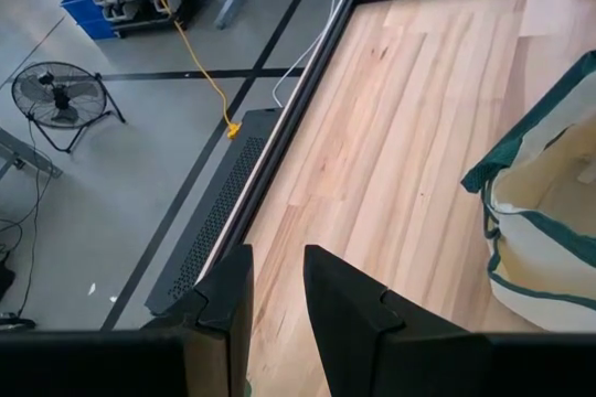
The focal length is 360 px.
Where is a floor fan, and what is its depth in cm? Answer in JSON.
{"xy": [60, 94], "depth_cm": 228.9}
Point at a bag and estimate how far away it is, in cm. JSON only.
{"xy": [528, 274], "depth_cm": 24.2}
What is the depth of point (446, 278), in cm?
34.5
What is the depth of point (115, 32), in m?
3.249
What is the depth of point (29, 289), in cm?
200.0
